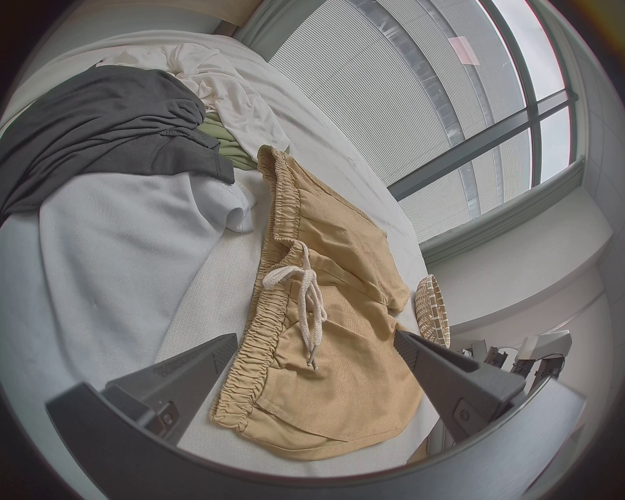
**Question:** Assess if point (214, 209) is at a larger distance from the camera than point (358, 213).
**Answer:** no

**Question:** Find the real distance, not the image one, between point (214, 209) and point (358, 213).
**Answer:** The distance from point (214, 209) to point (358, 213) is 36.5 centimetres.

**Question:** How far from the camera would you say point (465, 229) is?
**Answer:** Point (465, 229) appears at a camera distance of 132.8 centimetres.

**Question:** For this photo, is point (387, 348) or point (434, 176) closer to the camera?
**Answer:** Of the two, point (387, 348) and point (434, 176), the one nearest the camera is point (387, 348).

